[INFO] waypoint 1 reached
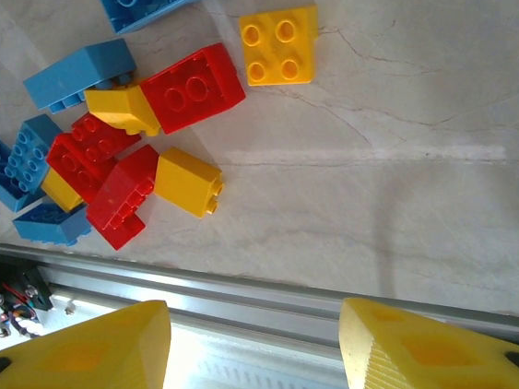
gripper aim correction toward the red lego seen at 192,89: left: 1.2 inches and up: 1.3 inches
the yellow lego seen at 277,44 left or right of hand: right
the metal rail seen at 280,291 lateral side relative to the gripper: right
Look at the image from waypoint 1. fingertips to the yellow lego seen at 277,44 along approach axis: 4.1 inches
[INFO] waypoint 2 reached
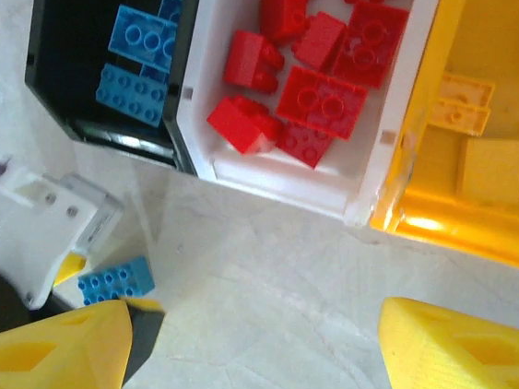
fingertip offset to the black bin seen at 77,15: left: 5.0 inches, up: 2.6 inches and forward: 8.6 inches
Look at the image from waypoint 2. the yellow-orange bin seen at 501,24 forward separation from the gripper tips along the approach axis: 6.7 inches
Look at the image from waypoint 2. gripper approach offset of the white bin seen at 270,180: 5.7 inches
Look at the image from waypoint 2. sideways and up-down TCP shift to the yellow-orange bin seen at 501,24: right: 6.0 inches and up: 2.4 inches
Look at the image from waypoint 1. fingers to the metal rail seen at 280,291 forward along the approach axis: 5.2 inches
